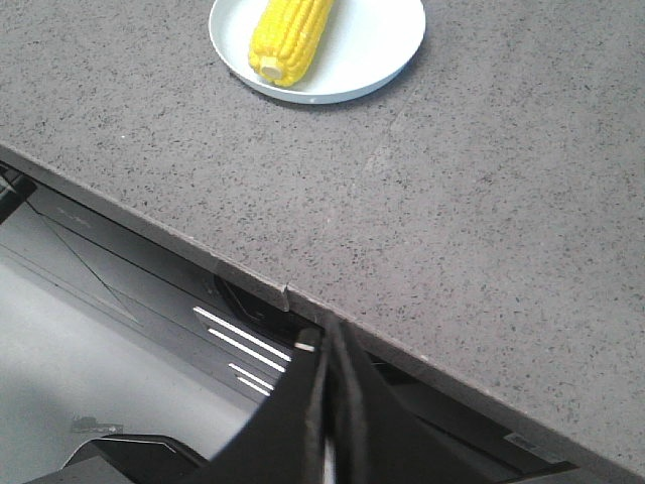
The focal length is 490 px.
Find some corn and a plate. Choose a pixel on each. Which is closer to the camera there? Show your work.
Corn: pixel (285, 39), depth ≈ 37.8 cm
Plate: pixel (370, 39), depth ≈ 44.0 cm
Depths: 37.8 < 44.0
Closer: corn
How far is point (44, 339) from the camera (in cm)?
124.3
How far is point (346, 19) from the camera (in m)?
0.454
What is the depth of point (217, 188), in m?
0.362
